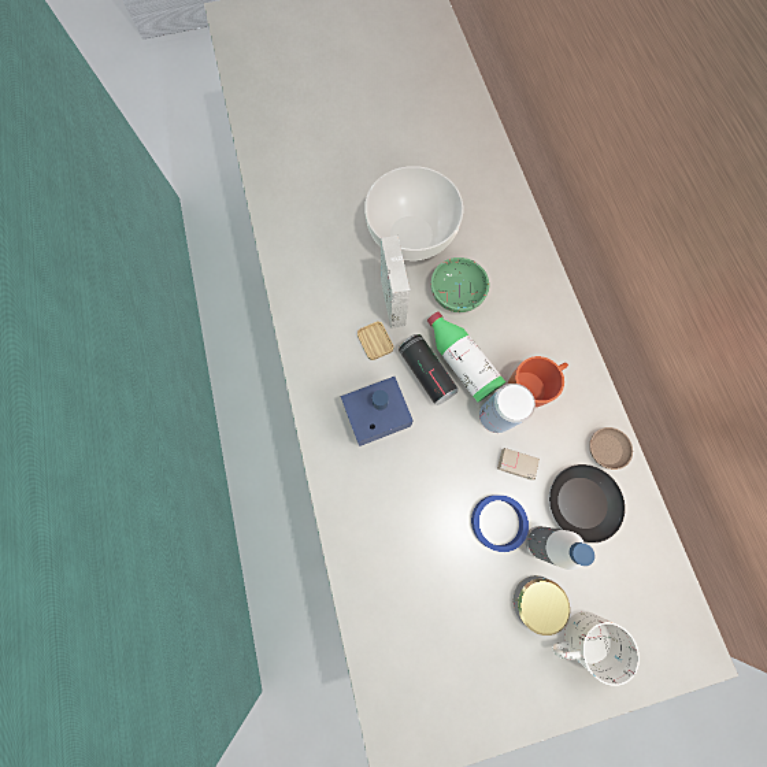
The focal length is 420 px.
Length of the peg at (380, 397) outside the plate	1.5 inches
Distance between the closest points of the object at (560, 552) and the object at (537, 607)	1.1 inches
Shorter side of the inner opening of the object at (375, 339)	2.0 inches
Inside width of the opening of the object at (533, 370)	3.1 inches
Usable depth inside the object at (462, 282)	1.4 inches
